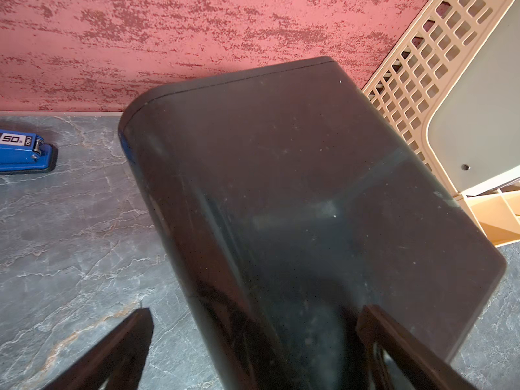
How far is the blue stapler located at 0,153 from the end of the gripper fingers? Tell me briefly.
The distance separating the blue stapler located at 0,153 from the fingertips is 325 millimeters.
